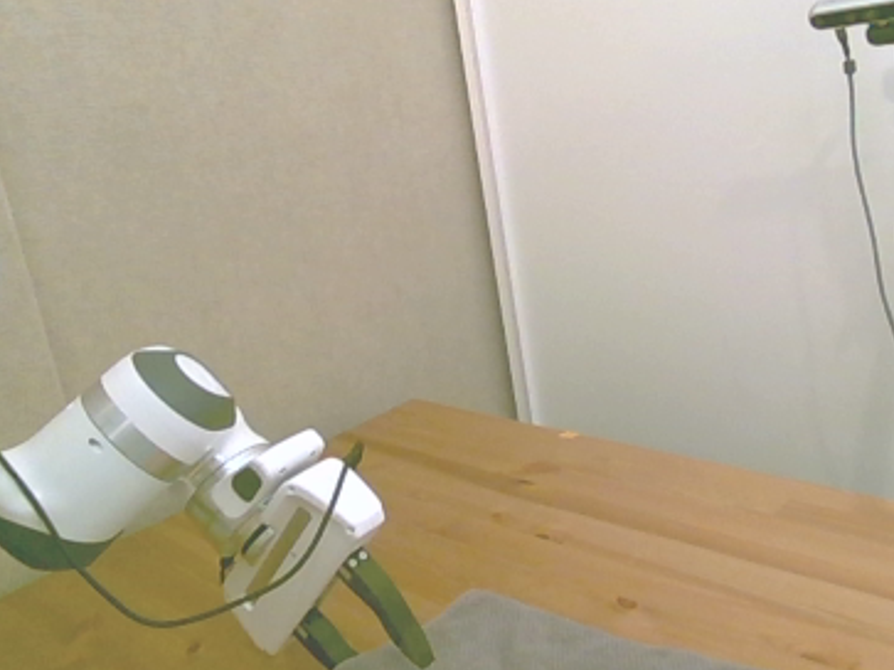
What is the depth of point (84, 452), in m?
0.692
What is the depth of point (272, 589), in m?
0.799
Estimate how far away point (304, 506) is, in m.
0.748
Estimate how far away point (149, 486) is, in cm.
71.6
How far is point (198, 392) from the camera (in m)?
0.722
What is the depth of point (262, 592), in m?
0.808
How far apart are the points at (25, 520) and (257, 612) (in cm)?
21.4
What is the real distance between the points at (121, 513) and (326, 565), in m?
0.153
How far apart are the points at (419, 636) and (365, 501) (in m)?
0.112
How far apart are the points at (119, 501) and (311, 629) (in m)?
0.196
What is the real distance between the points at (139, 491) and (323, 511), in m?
0.133
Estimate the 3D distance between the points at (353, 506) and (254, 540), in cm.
10.1
